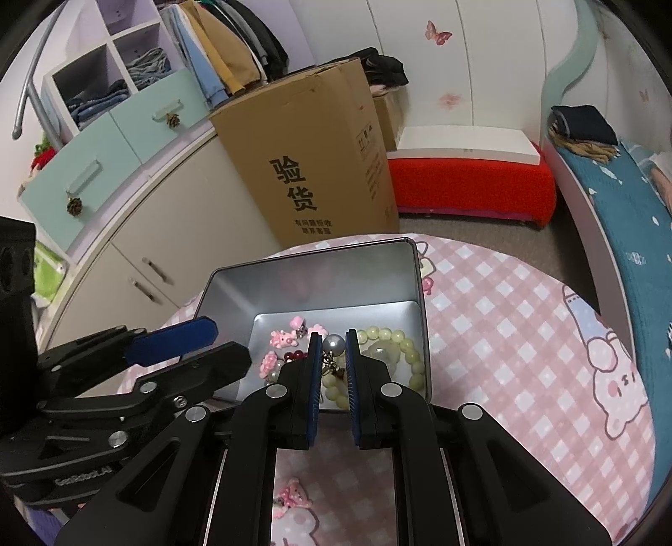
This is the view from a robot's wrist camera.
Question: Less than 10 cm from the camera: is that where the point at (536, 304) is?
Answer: No

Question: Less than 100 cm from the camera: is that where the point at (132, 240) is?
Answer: Yes

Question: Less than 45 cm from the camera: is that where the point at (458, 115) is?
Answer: No

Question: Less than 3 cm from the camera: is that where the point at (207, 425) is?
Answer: No

